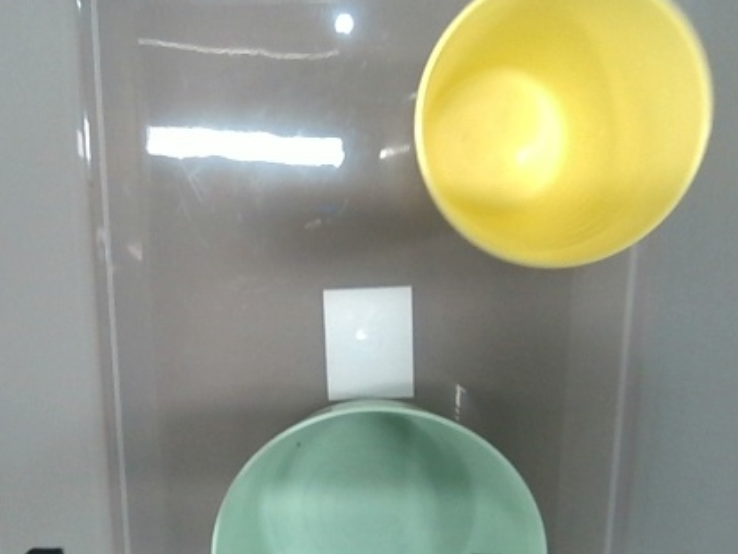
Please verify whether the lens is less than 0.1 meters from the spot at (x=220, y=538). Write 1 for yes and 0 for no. 0
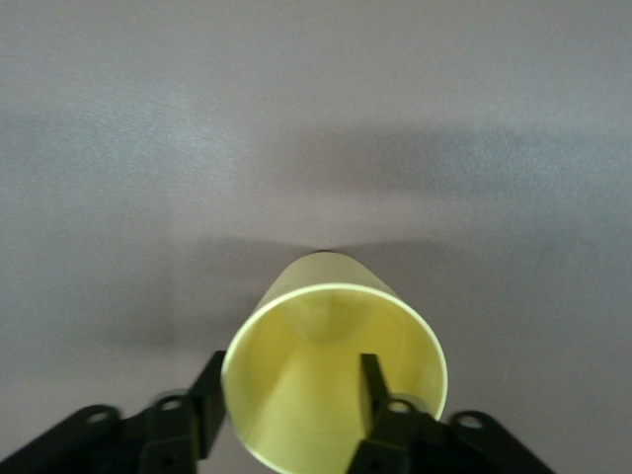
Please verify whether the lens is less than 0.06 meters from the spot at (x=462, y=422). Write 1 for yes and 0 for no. 0
